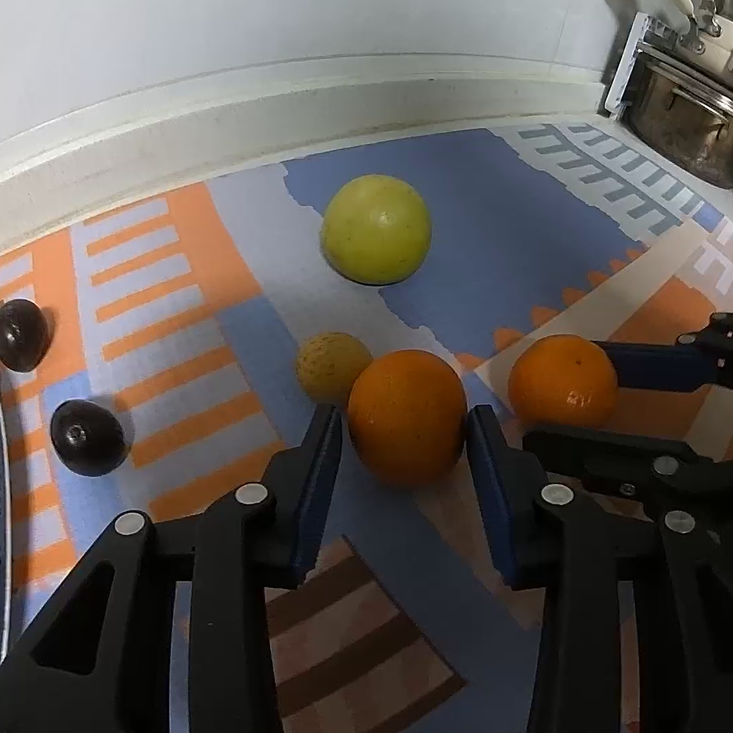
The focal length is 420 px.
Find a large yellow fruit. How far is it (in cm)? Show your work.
Position in the image: (375, 228)
Opposite edges: (367, 283), (385, 175)
Size in pixels = √((385 − 367)² + (283 − 175)²) = 109 px
Actual size ≈ 4.7 cm
Distance = focal length × actual size ÷ size in pixels = 420 × 4.7 ÷ 109 = 18.1 cm
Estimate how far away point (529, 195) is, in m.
0.274
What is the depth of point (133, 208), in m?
0.197
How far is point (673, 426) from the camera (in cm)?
15.7
